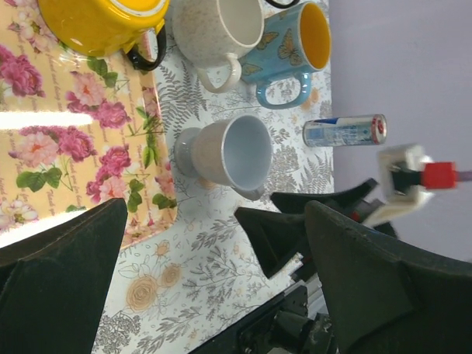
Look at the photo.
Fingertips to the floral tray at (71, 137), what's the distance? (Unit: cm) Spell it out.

Twenty centimetres.

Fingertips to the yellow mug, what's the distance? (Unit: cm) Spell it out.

Eighteen centimetres.

